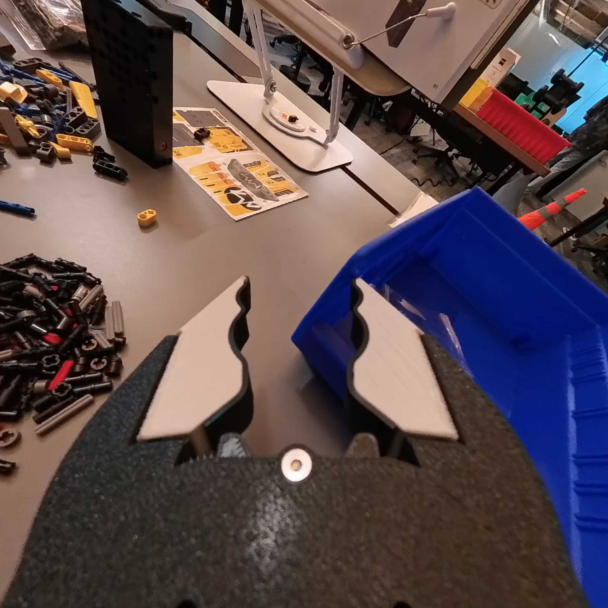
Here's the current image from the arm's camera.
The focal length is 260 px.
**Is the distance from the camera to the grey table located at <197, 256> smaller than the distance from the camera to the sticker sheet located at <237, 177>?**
yes

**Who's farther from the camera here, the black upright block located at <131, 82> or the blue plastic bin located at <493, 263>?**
the blue plastic bin

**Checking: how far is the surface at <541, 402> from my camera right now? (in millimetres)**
about 242 millimetres

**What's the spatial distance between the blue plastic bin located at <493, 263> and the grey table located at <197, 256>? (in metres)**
about 0.339 metres

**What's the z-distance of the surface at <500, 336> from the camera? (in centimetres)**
about 33.0 centimetres

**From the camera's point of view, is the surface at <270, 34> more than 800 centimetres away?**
no

